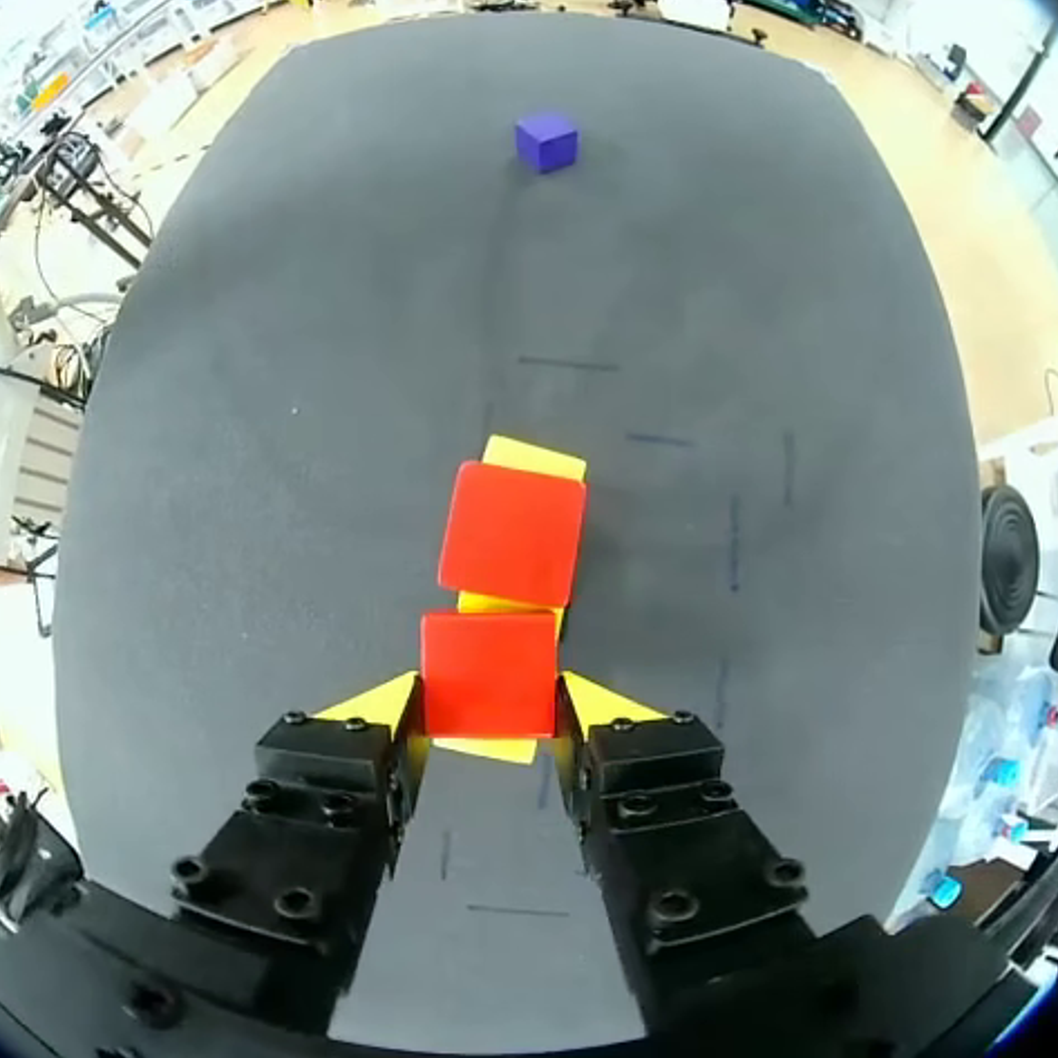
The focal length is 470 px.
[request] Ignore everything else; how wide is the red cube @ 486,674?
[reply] 30 millimetres
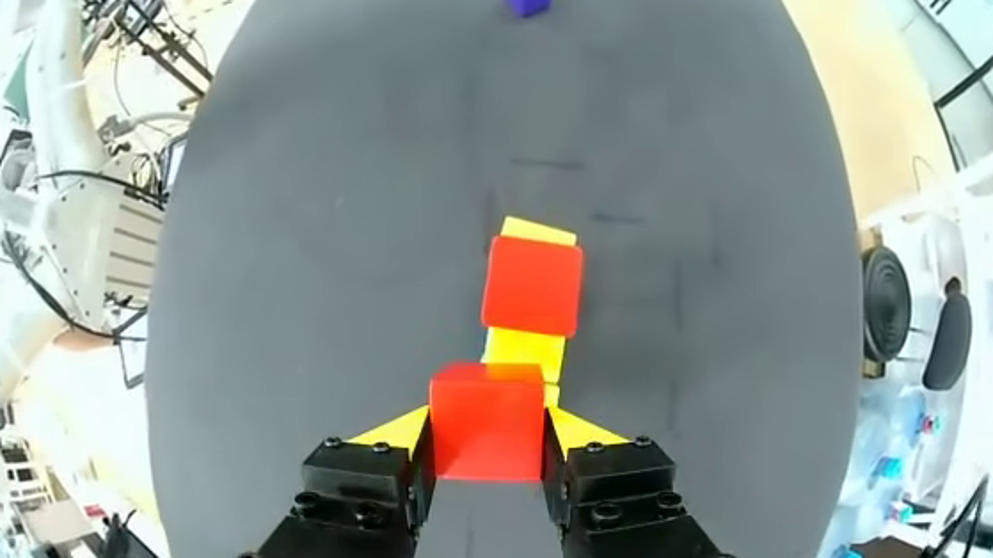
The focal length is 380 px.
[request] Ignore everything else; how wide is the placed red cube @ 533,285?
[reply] 30 millimetres
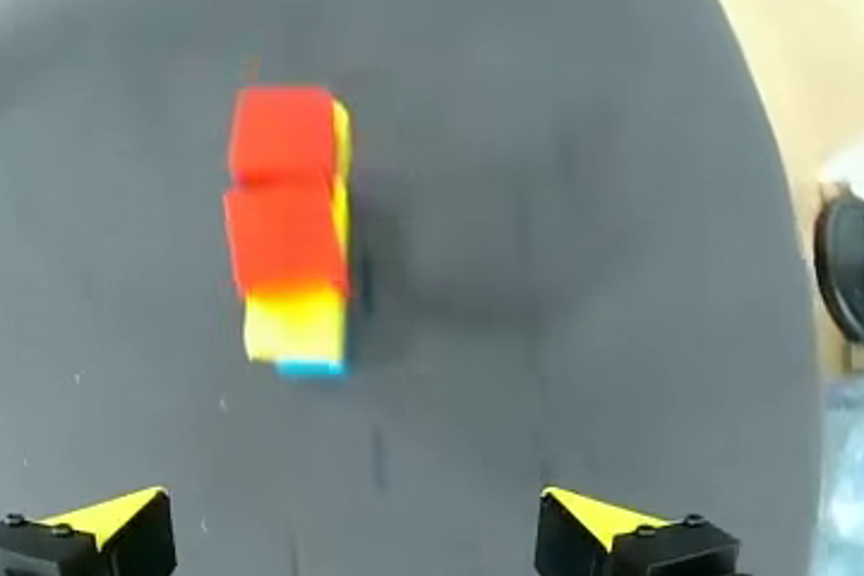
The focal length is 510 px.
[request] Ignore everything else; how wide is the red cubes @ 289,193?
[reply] 32 millimetres
